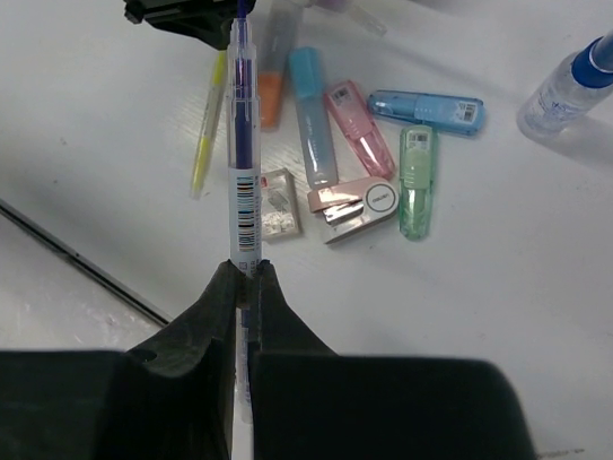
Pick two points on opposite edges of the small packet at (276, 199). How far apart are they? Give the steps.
Real size ≈ 5.4 cm
Opposite edges: (272, 171), (283, 237)
Size in the image = √((283 - 272)² + (237 - 171)²) = 67 px
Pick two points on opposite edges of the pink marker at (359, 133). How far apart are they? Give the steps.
Real size ≈ 2.6 cm
Opposite edges: (346, 140), (376, 124)
Size in the image = √((376 - 346)² + (140 - 124)²) = 34 px
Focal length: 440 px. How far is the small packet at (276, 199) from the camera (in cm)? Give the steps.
Distance = focal length × real size / size in the image = 440 × 5.4 / 67 = 35.5 cm
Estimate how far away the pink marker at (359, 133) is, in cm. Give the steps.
Distance = focal length × real size / size in the image = 440 × 2.6 / 34 = 33.6 cm
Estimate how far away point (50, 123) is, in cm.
44.1
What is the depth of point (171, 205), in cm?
39.6
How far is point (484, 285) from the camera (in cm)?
32.1
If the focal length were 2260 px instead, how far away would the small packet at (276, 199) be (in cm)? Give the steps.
Distance = focal length × real size / size in the image = 2260 × 5.4 / 67 = 182.1 cm
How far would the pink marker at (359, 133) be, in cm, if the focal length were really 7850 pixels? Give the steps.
Distance = focal length × real size / size in the image = 7850 × 2.6 / 34 = 600.3 cm
